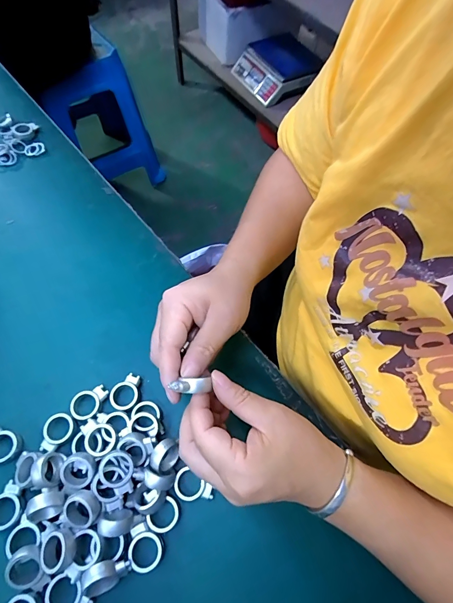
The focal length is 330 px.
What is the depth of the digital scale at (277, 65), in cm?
132.2
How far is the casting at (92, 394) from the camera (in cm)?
30.3
